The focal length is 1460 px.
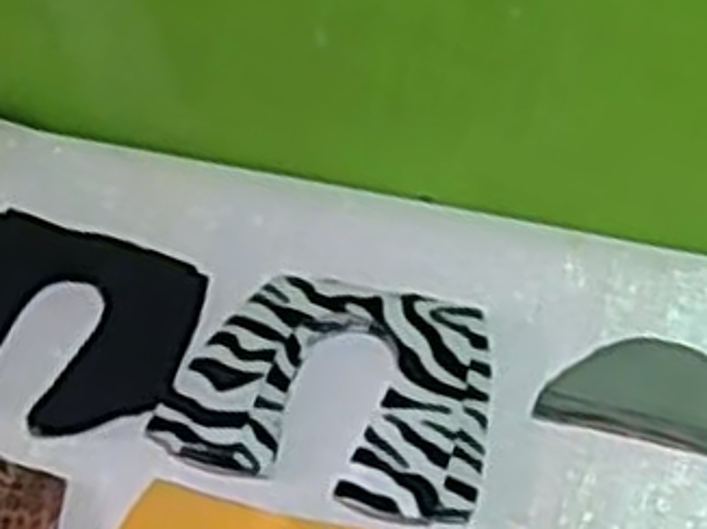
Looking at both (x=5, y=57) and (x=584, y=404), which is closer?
(x=584, y=404)

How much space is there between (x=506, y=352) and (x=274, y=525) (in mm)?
165

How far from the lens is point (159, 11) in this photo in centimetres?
81.6

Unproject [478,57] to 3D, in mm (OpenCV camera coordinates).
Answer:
(66, -110, 771)

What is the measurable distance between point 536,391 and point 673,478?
82mm

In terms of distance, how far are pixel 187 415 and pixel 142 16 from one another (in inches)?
8.96

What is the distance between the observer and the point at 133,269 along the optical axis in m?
0.833

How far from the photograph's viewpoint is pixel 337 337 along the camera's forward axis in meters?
0.788

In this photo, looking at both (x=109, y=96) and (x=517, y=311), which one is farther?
(x=109, y=96)

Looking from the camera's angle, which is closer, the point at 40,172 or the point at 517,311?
the point at 517,311

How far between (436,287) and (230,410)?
0.435 feet

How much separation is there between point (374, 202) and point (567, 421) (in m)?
0.187

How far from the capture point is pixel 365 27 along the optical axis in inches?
30.69

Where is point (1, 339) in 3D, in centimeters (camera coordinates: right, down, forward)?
(-19.2, 4.0, 81.2)

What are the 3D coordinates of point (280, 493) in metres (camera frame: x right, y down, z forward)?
(-0.035, 0.112, 0.731)

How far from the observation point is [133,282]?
0.827m

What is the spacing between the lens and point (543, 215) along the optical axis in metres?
0.840

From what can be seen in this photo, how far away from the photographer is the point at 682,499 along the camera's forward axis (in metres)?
0.729

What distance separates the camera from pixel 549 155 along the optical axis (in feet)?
2.659

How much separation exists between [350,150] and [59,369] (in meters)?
0.206

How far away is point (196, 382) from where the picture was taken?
77.9cm
